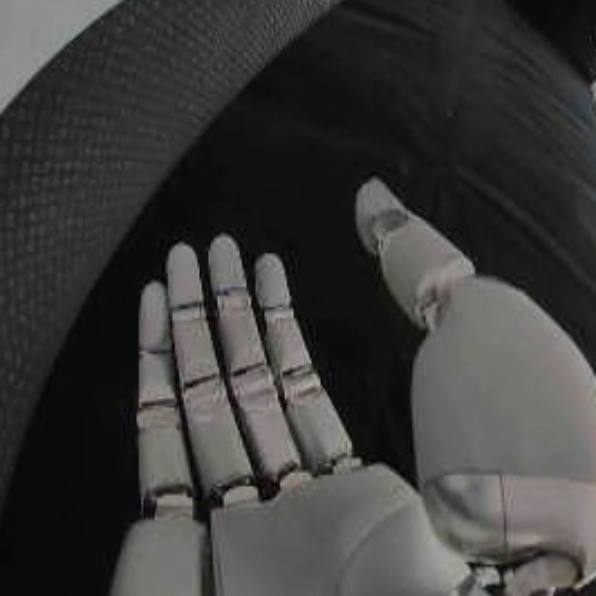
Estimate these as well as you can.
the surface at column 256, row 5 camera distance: 264 millimeters.
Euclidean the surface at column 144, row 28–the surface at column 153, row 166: 107 millimeters.
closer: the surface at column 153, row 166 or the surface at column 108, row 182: The surface at column 108, row 182.
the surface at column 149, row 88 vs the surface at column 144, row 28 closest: The surface at column 144, row 28.
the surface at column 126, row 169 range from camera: 221 millimeters.
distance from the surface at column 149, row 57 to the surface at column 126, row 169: 73 millimeters.
